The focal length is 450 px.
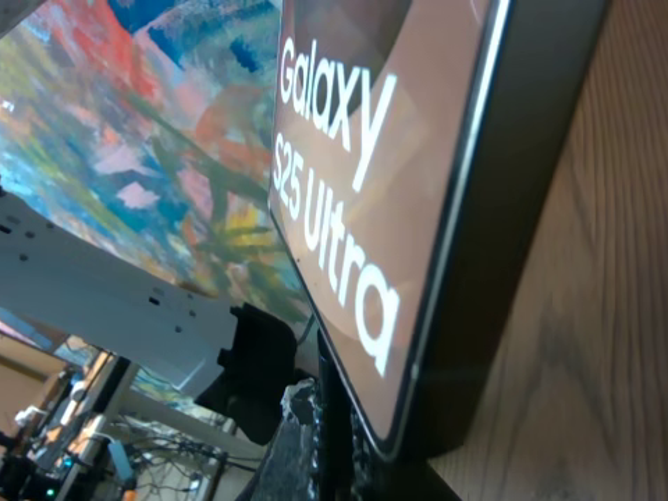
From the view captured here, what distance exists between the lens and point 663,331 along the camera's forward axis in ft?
0.896

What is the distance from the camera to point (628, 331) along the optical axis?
0.289 m

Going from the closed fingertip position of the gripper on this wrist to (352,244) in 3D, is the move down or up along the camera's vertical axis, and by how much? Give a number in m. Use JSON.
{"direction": "up", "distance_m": 0.035}

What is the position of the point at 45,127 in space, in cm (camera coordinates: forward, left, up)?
(111.7, 73.0, 31.1)

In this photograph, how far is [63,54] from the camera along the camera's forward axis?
3.001 feet

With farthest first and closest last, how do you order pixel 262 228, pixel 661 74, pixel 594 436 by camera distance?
pixel 262 228
pixel 661 74
pixel 594 436

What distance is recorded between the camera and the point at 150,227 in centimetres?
136.6

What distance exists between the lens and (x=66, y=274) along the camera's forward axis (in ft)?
0.977

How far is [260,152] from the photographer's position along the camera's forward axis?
0.992m

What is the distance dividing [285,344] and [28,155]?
1.229 m

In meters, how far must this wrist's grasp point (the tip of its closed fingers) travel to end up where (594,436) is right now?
0.250

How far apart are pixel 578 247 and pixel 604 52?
0.238 meters

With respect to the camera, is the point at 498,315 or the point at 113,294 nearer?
the point at 498,315

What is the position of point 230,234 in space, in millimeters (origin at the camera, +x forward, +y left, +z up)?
(1281, 295, 45)

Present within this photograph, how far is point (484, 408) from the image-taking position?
13.50 inches

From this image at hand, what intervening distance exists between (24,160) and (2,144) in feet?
0.217

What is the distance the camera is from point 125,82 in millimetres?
929

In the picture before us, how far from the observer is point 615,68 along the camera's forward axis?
1.416ft

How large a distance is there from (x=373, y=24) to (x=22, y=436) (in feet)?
12.669

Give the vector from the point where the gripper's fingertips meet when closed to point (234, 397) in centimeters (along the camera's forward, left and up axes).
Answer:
(25.4, 7.5, -7.9)

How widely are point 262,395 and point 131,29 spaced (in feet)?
2.530

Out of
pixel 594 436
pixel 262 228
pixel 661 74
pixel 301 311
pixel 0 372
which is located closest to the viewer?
pixel 594 436

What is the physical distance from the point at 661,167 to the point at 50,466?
1643 mm

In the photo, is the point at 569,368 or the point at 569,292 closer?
the point at 569,368

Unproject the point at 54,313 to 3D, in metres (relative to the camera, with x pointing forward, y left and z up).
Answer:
(0.297, 0.187, -0.043)

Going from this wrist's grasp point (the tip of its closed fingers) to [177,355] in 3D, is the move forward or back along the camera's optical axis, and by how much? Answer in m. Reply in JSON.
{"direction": "forward", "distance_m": 0.234}

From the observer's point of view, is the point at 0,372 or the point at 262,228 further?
the point at 0,372
